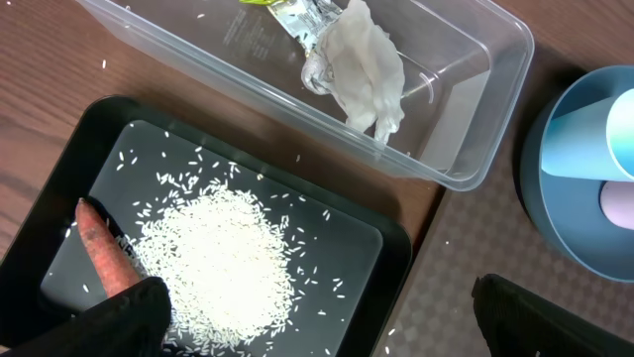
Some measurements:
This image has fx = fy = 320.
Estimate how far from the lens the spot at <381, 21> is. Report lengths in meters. 0.280 meters
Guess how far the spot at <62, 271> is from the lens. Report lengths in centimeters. 25.3 centimeters
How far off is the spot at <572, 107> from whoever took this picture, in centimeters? 32.0 centimeters
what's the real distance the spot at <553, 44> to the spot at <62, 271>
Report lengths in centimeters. 51.9 centimeters
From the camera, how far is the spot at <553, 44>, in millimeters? 349 millimeters
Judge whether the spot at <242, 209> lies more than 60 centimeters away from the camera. no
